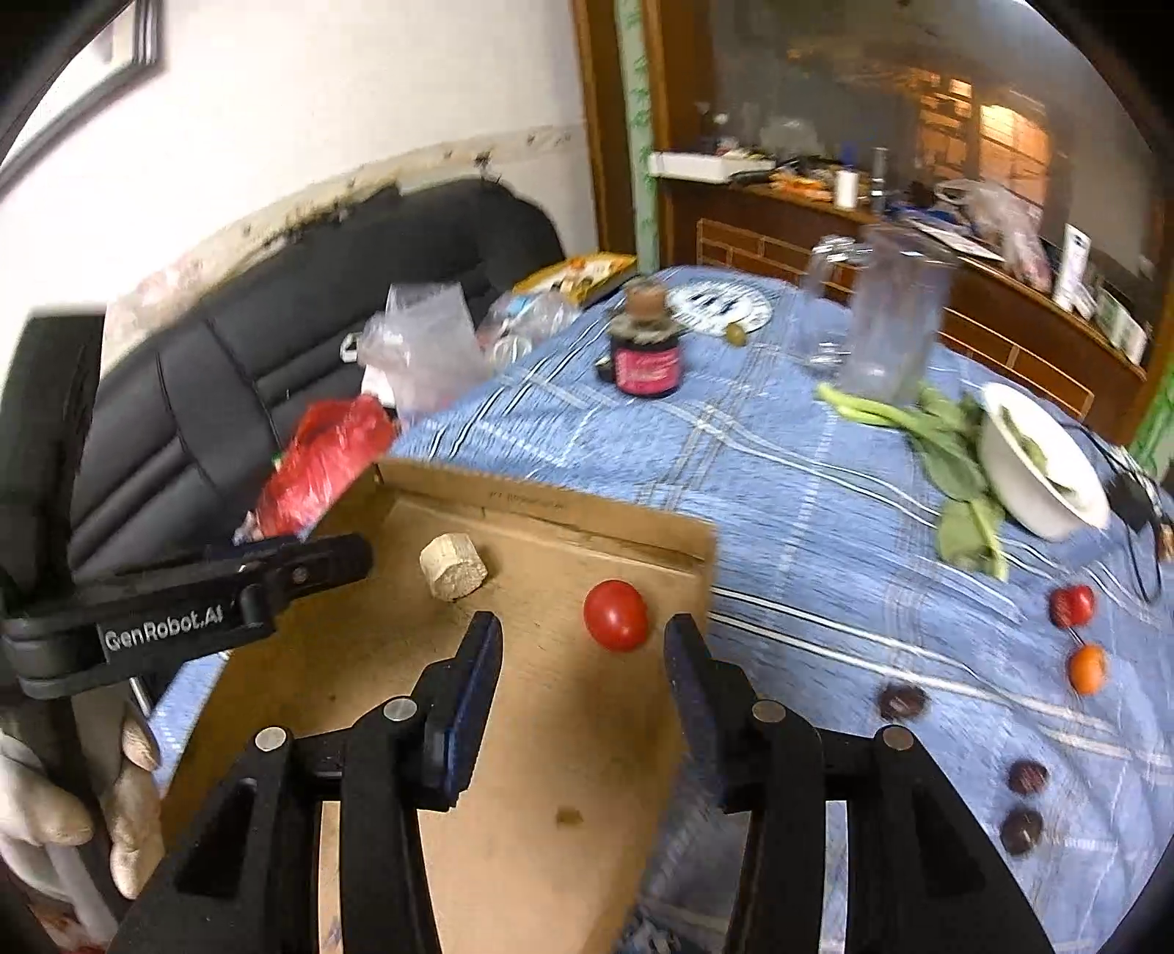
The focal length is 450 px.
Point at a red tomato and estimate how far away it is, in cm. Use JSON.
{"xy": [613, 607], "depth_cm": 19.4}
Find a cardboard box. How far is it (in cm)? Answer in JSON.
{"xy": [536, 862], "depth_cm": 13.9}
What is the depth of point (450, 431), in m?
0.310
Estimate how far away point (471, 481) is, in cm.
24.2
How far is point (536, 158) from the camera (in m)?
1.113
